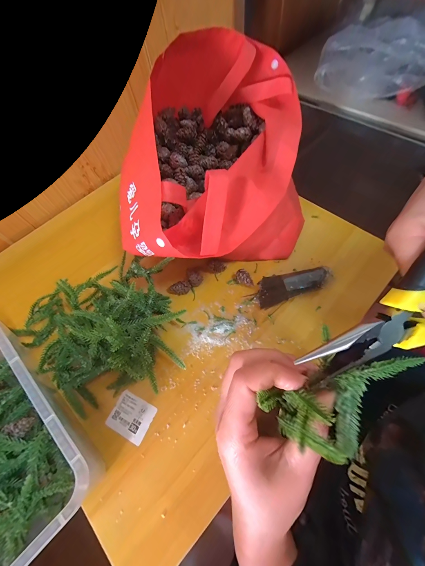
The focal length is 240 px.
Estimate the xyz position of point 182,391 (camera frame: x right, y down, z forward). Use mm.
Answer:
(-43, 155, 336)

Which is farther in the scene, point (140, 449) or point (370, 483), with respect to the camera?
point (140, 449)

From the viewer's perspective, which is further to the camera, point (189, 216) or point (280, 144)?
point (280, 144)

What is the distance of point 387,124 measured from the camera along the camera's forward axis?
49.9 cm

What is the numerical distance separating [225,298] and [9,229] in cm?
47.3

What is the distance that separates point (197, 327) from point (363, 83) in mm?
638

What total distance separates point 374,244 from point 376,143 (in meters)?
0.265

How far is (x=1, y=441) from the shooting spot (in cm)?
25.4

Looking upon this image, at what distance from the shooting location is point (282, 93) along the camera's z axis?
0.394 meters

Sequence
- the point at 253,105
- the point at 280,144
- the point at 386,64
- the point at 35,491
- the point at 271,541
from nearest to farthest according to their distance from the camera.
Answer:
the point at 271,541, the point at 35,491, the point at 280,144, the point at 253,105, the point at 386,64

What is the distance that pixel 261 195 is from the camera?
1.022 feet

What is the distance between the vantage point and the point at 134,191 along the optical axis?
1.046ft

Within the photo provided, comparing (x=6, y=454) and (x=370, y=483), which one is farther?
(x=6, y=454)

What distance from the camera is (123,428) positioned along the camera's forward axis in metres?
0.322

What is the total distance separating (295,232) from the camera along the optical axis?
40.2cm

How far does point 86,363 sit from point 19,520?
0.502ft

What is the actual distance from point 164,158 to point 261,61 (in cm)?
23.1

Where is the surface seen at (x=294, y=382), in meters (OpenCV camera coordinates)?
(0.049, 0.059, 0.141)

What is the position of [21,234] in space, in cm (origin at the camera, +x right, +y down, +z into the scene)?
(-40.9, -10.4, 50.4)

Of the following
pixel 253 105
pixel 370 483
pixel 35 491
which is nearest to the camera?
pixel 370 483

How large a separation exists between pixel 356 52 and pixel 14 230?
2.767ft

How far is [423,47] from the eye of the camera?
17.76 inches

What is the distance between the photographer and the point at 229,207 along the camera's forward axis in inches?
12.24
